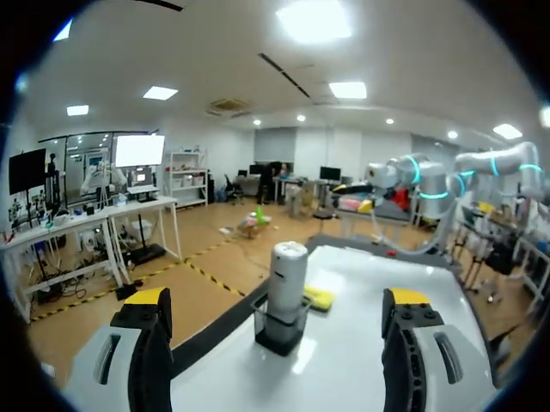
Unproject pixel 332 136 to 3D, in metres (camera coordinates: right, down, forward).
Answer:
(1.559, -2.228, 4.891)

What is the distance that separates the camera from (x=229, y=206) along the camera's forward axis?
4.822 m

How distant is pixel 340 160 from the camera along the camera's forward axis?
494.2 centimetres

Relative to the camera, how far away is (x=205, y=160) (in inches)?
191.33

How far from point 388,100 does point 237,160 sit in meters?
4.799

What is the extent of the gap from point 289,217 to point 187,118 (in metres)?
3.887

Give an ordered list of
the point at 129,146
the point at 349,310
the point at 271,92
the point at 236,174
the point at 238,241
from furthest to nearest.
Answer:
the point at 236,174, the point at 271,92, the point at 238,241, the point at 129,146, the point at 349,310

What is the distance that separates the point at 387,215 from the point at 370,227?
7.182 ft

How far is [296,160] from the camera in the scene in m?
5.505

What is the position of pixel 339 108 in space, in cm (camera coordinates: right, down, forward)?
(133.5, -229.1, 338.7)

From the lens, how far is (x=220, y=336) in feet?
0.907

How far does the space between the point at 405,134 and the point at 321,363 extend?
18.432 ft

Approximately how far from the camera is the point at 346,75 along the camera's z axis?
6.855ft

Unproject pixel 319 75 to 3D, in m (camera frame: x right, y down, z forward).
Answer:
(0.627, -2.157, 2.211)

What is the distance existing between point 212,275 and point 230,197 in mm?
4138

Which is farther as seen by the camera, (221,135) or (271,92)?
(221,135)

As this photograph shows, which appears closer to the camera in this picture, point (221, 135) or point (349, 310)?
point (349, 310)

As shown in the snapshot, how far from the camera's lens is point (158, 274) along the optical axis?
1.557 m

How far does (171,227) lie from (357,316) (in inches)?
135.57

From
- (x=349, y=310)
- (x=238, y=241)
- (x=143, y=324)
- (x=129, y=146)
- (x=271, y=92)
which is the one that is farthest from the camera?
(x=271, y=92)

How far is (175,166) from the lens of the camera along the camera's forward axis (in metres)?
4.251

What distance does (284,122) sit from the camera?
16.056ft

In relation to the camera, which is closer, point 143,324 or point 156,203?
point 143,324
